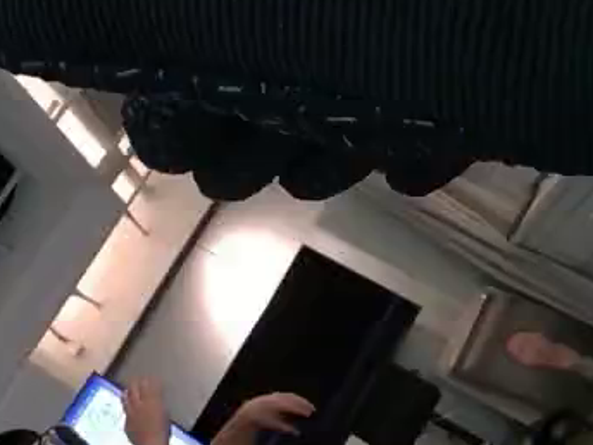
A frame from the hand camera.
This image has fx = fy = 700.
Query: Give me the range from the camera to the glove near [411, 7].
Result: 6.7 centimetres
Query: does point [435, 94] sit further than 3 centimetres away from the lens
Result: yes
Query: From the camera, how far is point [466, 102]?
Result: 6.9 centimetres
Query: What distance is point [321, 54] from the camera at?
Result: 7.1 centimetres
Query: Determine whether point [121, 4] is located at a distance greater than 3 centimetres from the camera.
Result: yes
